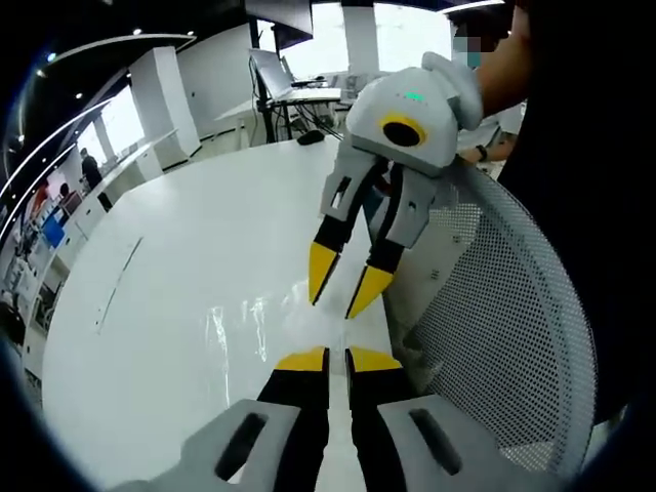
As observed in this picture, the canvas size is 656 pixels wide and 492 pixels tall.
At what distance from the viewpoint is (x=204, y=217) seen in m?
0.441

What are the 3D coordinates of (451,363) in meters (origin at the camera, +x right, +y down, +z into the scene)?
(0.126, 0.124, 0.183)

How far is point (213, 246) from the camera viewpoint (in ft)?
1.213

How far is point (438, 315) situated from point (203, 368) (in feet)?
1.000

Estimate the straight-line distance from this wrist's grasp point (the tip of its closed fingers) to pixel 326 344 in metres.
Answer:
0.130

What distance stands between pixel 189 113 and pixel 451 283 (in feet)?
16.208

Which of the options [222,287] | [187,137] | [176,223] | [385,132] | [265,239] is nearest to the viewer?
[385,132]

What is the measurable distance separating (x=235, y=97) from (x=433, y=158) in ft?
15.962

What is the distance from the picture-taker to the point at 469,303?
0.187 meters

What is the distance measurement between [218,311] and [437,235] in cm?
31.5

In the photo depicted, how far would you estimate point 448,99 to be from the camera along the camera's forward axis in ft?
0.334

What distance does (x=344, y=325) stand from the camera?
25.2 cm

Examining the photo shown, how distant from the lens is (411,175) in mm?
162

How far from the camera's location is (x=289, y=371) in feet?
0.280

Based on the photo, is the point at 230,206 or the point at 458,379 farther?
the point at 230,206

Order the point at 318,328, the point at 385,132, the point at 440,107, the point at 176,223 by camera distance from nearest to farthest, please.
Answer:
1. the point at 440,107
2. the point at 385,132
3. the point at 318,328
4. the point at 176,223

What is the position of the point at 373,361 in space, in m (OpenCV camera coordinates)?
(0.019, 0.053, 0.090)

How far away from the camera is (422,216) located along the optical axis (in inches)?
6.73

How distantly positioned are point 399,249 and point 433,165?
7.7 cm

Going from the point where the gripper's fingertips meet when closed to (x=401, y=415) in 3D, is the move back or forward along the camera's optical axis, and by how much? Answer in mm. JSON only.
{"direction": "back", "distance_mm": 75}

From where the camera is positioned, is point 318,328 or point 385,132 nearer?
point 385,132

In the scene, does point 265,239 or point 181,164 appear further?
point 181,164

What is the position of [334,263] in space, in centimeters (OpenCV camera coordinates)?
(0.1, 1.5, 19.6)

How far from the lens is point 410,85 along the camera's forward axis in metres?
0.102

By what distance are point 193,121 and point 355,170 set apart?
15.923ft

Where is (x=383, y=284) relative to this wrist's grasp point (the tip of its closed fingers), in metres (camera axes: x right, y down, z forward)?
(0.047, -0.018, 0.062)

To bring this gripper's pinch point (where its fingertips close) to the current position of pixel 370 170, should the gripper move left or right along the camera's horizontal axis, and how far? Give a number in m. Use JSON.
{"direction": "right", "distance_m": 0.033}
